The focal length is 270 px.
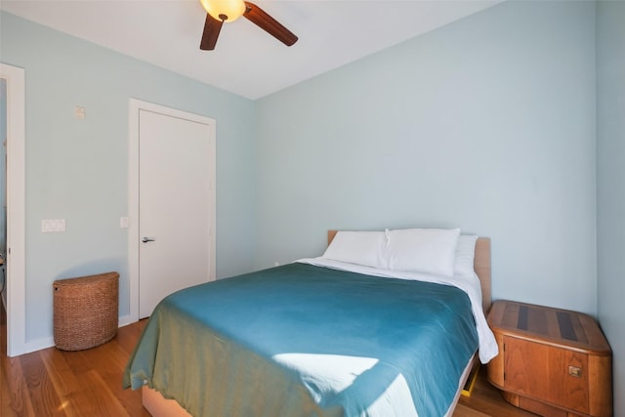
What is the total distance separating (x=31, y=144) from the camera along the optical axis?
2215mm

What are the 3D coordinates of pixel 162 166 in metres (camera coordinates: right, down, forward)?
(-1.64, -0.46, 3.01)

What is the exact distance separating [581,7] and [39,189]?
4.15 meters

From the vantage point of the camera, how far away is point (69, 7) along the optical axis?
81.4 inches

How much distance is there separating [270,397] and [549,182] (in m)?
2.14

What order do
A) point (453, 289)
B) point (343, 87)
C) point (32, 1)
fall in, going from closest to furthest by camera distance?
point (453, 289) < point (32, 1) < point (343, 87)

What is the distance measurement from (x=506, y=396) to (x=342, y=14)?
2.83m

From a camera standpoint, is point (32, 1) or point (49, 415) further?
point (32, 1)

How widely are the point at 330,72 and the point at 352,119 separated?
64cm

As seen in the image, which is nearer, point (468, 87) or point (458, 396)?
point (458, 396)

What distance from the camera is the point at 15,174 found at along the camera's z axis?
6.98 ft

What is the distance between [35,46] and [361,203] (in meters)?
3.10

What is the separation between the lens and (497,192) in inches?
81.0

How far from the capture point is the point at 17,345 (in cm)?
214

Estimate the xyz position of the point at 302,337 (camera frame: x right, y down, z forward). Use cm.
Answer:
(-4, 49, 105)

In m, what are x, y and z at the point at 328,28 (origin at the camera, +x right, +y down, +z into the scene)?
(0.14, -1.52, 2.32)

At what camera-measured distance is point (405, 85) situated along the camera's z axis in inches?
99.6

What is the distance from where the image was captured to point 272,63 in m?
2.91

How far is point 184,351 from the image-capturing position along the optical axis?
4.15 feet

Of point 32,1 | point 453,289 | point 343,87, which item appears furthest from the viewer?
point 343,87

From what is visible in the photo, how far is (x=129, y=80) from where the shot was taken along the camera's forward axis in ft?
9.01

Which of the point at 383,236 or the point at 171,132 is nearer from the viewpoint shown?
the point at 383,236

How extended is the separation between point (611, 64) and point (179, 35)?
2.98 metres
